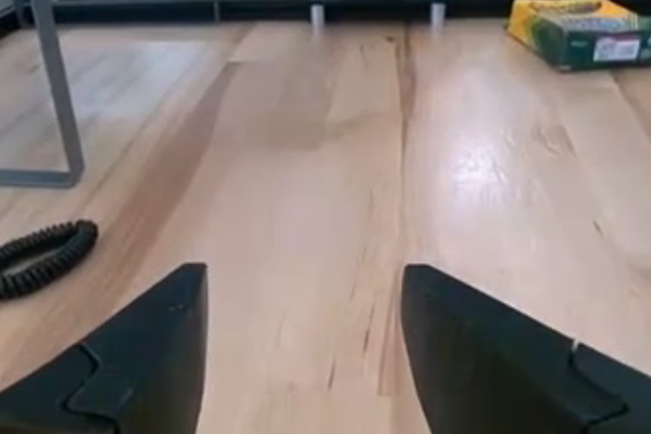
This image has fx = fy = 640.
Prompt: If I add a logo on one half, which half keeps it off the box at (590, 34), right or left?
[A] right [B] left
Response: [B] left

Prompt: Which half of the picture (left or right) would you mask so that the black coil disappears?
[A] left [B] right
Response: [A] left

